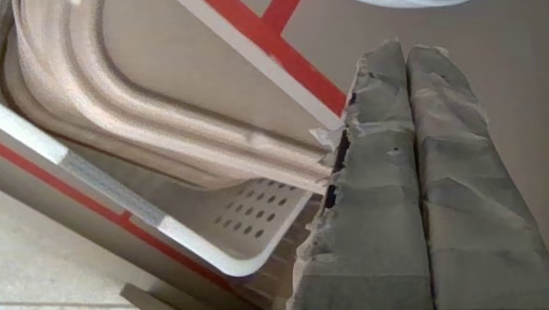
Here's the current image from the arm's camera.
how far away is the spot at pixel x=539, y=46 from the camera in this shot
A rough figure will do.
31 centimetres.
Give me the range from the camera to the spot at pixel x=28, y=291. A rough figure will do.
67 centimetres.
camera to the spot at pixel x=173, y=224 distance pls
A rough figure will do.
44 centimetres.
What is the depth value of the spot at pixel x=226, y=228? A rough figure will do.
51 centimetres.
Which one's nearer, the spot at pixel x=91, y=296 or the spot at pixel x=210, y=75?
The spot at pixel x=210, y=75.
